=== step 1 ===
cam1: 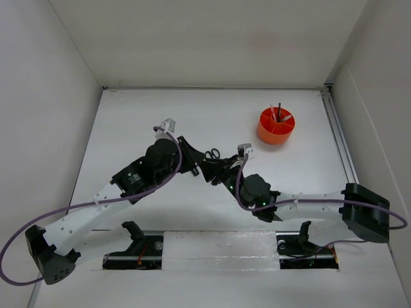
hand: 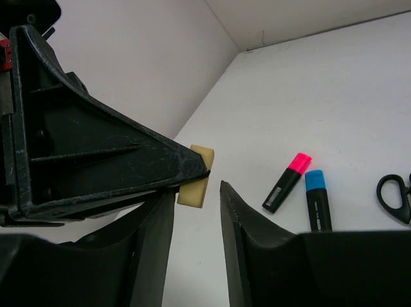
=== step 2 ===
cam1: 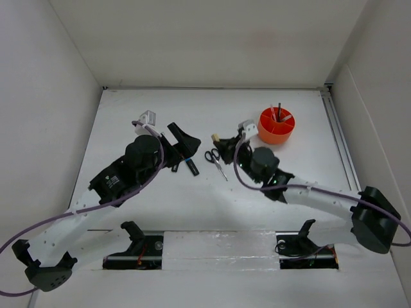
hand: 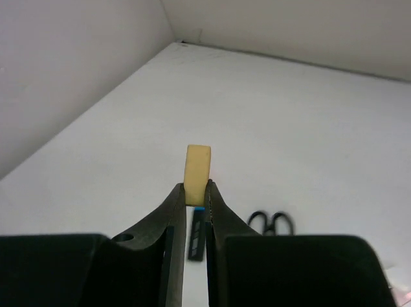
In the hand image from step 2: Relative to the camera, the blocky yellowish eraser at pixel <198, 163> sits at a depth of 5.4 inches.
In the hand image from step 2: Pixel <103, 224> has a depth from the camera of 16.7 inches.
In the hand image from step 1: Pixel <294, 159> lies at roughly 15.8 inches from the camera.
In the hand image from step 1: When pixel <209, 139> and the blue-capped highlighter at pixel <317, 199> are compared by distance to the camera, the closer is the blue-capped highlighter at pixel <317, 199>.
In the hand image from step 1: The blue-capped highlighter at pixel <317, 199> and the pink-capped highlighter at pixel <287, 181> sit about 2.2 inches from each other.
